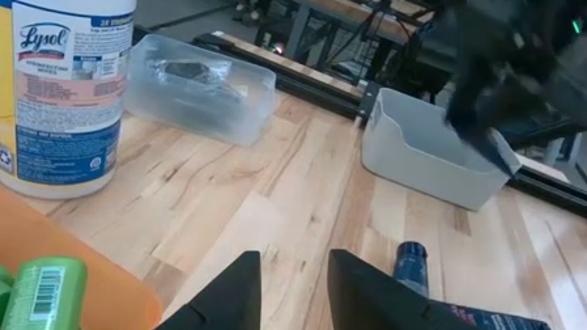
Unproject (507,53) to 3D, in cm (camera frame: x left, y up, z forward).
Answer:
(-18.3, 9.5, 38.2)

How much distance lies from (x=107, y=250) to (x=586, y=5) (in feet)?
1.434

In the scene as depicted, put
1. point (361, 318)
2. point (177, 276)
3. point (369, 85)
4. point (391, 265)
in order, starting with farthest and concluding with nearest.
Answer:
point (369, 85) → point (391, 265) → point (177, 276) → point (361, 318)

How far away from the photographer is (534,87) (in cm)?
38.1

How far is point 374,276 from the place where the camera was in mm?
88

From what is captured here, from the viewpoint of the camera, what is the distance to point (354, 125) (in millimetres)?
732

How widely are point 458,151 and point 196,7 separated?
4.394 metres

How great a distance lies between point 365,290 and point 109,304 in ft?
0.690

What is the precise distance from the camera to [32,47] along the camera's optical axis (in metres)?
0.278

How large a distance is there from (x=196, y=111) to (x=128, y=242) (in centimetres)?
22.0

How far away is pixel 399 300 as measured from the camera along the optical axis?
76mm

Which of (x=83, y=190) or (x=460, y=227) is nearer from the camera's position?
(x=83, y=190)

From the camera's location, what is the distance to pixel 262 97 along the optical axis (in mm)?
550

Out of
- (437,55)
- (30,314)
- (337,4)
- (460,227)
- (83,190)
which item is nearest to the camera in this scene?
(30,314)

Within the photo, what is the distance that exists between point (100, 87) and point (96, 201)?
0.110m

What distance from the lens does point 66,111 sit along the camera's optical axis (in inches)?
12.23

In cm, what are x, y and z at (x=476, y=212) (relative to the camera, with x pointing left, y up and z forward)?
(-25.2, -6.7, 60.4)

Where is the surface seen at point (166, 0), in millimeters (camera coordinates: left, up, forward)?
(1335, 1716, 4432)

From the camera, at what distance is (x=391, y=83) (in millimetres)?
738

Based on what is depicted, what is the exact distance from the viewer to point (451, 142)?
26.69 inches

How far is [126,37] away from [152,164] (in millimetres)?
161

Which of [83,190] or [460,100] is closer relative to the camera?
[83,190]
